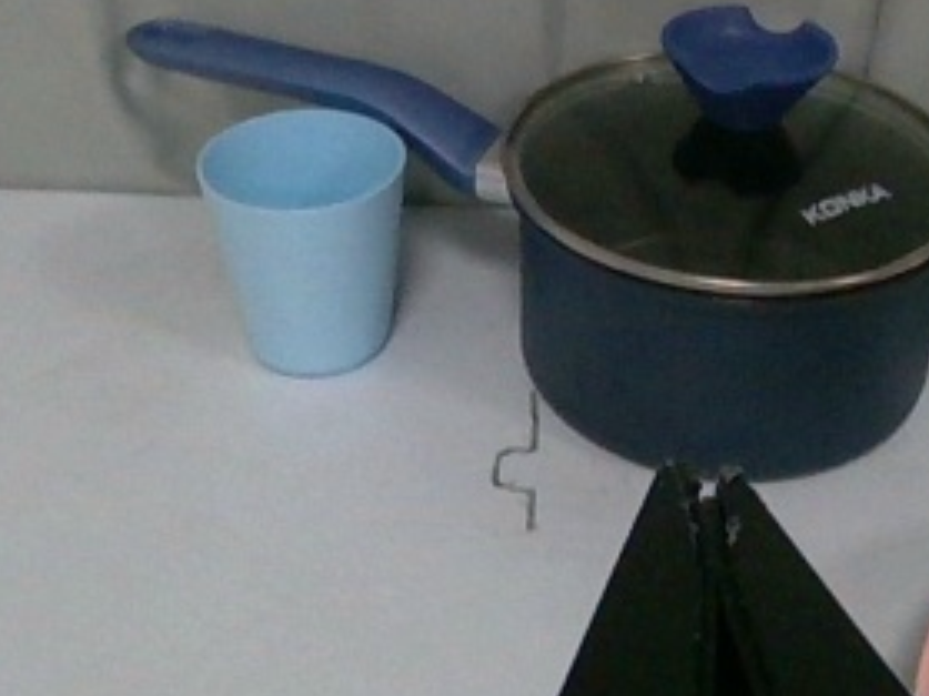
The blue cup should sit in the middle of the final image. Adding canvas is not allowed, only trimming: which side, left or right? Answer: right
With the camera turning rightward, would whatever is at the centre of the current view leave the shot later or earlier than the blue cup? Answer: later
